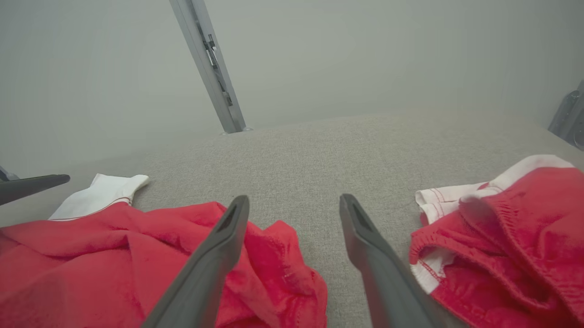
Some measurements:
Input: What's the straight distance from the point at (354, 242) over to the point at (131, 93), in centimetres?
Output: 81 centimetres.
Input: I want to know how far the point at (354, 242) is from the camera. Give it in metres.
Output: 0.08 metres.
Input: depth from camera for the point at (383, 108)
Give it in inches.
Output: 26 inches.
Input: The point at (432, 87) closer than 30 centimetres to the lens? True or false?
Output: False.
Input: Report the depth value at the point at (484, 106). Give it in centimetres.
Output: 62 centimetres.
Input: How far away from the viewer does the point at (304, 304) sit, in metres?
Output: 0.12 metres.
